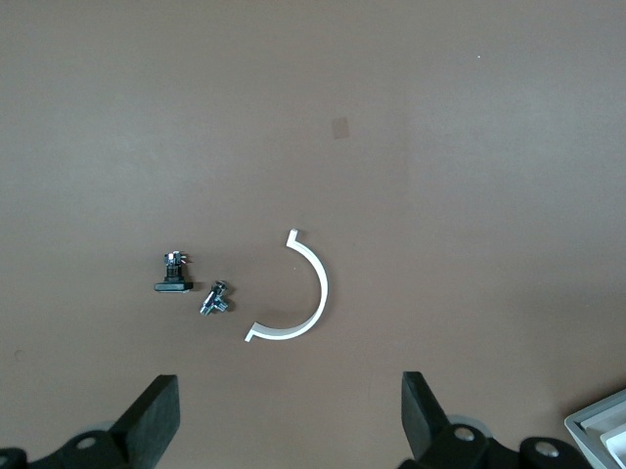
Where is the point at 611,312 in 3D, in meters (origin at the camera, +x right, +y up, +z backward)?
(0.436, -0.108, -0.553)

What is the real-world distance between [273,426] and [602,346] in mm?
529

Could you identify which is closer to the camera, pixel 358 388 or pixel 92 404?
pixel 358 388

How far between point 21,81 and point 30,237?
0.819 ft

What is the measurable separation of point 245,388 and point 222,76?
1.630 ft

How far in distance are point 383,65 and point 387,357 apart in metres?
0.438

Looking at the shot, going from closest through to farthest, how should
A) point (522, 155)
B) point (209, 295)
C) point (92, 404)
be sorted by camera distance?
point (522, 155) < point (209, 295) < point (92, 404)

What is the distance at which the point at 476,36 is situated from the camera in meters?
0.517

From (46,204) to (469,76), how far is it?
0.687 meters

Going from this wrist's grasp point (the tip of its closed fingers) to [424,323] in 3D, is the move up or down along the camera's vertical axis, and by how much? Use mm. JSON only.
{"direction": "down", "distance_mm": 69}

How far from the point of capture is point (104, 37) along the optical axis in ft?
1.868

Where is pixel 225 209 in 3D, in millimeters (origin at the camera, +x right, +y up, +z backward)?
(-141, 45, -590)

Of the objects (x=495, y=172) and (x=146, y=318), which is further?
(x=146, y=318)

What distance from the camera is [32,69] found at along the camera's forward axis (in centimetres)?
58.8

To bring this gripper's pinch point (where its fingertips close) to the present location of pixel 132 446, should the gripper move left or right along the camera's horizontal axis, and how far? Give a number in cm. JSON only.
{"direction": "left", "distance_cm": 4.6}

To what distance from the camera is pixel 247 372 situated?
627mm

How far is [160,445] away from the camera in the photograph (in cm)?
13.1

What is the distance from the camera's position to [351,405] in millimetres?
616

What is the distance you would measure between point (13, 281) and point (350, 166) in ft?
1.984

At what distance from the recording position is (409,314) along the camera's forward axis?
585 mm

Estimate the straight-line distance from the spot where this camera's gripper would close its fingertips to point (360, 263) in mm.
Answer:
425

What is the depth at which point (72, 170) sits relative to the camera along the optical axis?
1.987 feet

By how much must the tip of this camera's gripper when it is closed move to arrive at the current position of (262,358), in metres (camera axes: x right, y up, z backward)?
(-0.077, -0.134, -0.456)

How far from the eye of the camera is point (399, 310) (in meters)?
0.585

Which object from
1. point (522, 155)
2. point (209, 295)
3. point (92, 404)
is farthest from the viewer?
point (92, 404)

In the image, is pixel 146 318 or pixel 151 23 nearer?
pixel 151 23

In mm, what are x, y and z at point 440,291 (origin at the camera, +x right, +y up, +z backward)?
(189, -80, -575)
